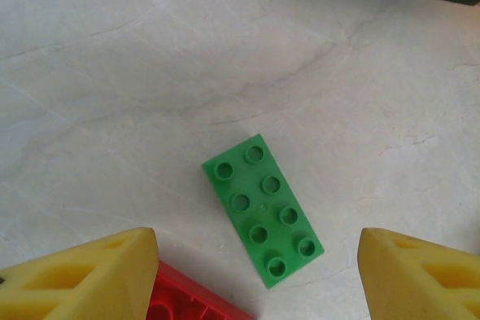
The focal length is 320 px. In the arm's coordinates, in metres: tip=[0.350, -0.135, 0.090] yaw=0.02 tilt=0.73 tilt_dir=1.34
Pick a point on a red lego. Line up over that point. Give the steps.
Red lego: at (180, 299)
Going straight down, the gripper lands at: (233, 233)
Gap right in the picture ≈ -0.022 m
Gap up in the picture ≈ -0.027 m
Picture right, in the arm's axes = (cos(yaw), sin(yaw)) = (cos(0.02), sin(0.02)) = (1.000, 0.020)
Picture up, in the arm's axes = (-sin(yaw), cos(yaw)) = (-0.020, 1.000)
Move = gap right × picture right + gap up × picture up = -0.022 × (1.000, 0.020) + (-0.027) × (-0.020, 1.000) = (-0.021, -0.027) m
Goal = tip + move = (0.350, -0.135) + (-0.021, -0.027) = (0.329, -0.162) m
Length of the move = √((-0.021)² + (-0.027)²) = 0.034 m
Lined up to begin with (within 0.02 m)? 0.034 ≥ 0.02, so no
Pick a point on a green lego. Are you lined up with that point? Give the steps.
Green lego: at (275, 232)
Going straight down, the gripper lands at: (233, 233)
Gap right in the picture ≈ 0.019 m
Gap up in the picture ≈ 0.000 m
Picture right, in the arm's axes = (cos(yaw), sin(yaw)) = (cos(0.02), sin(0.02)) = (1.000, 0.020)
Picture up, in the arm's axes = (-sin(yaw), cos(yaw)) = (-0.020, 1.000)
Move = gap right × picture right + gap up × picture up = 0.019 × (1.000, 0.020) + 0.000 × (-0.020, 1.000) = (0.019, 0.000) m
Goal = tip + move = (0.350, -0.135) + (0.019, 0.000) = (0.369, -0.135) m
Length of the move = √(0.019² + 0.000²) = 0.019 m
Lined up (within 0.02 m)? 0.019 < 0.02, so yes
